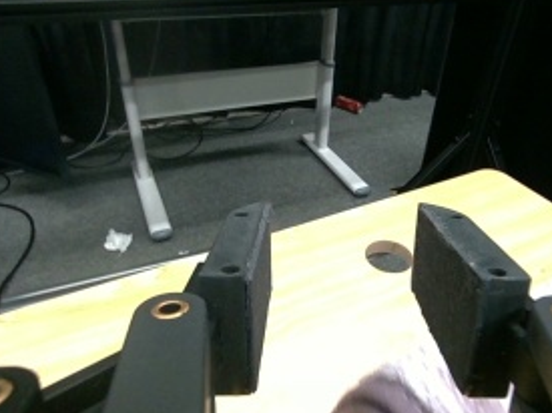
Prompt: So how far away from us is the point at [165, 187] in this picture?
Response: 1.66 metres

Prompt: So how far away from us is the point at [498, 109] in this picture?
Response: 1.34 metres

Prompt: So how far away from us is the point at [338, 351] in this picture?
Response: 0.35 metres

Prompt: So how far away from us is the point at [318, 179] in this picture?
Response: 1.72 metres

